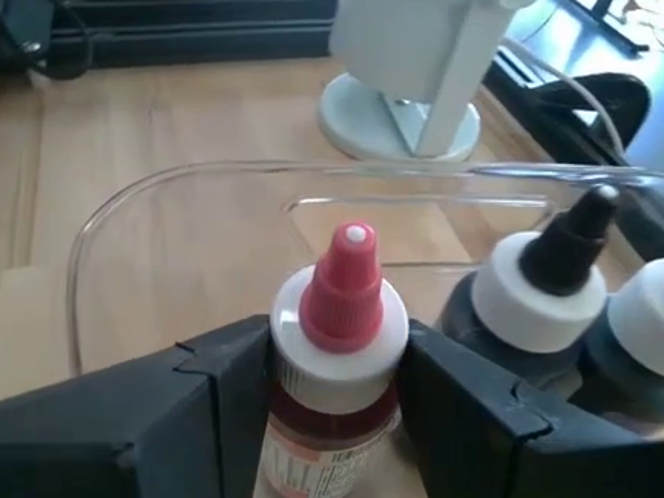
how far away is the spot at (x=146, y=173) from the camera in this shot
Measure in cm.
27 centimeters.
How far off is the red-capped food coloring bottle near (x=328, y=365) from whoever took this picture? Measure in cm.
9 centimeters.
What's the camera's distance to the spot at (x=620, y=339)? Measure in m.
0.12 meters.
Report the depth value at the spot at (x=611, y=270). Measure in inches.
11 inches.
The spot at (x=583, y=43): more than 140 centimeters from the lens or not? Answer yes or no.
Yes.
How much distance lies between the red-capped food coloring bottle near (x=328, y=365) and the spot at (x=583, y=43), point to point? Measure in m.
2.87 meters.
